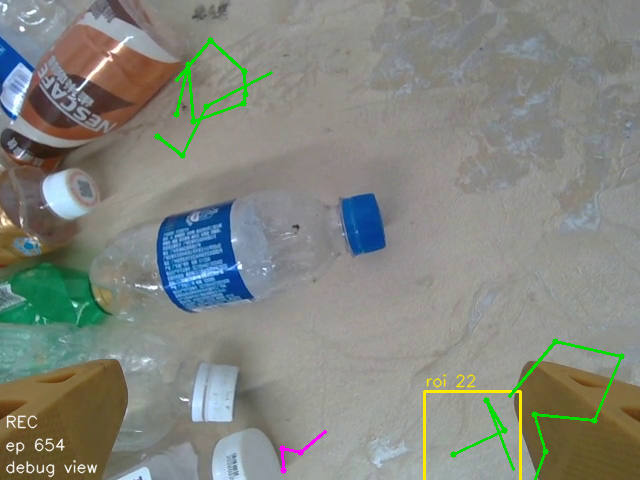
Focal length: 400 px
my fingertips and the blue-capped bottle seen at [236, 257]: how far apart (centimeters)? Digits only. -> 10.7
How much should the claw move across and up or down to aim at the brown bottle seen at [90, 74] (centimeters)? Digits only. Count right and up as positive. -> (-13.9, 5.4)
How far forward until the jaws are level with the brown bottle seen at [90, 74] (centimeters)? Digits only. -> 18.3
